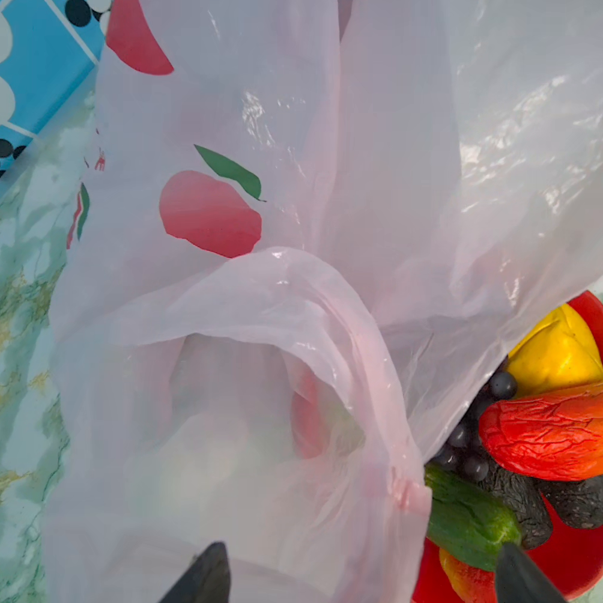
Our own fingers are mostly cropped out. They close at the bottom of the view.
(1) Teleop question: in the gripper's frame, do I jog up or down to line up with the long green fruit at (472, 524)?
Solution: down
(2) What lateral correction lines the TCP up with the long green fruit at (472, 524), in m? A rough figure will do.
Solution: 0.07 to the right
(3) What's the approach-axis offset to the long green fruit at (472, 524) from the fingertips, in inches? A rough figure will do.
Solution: 4
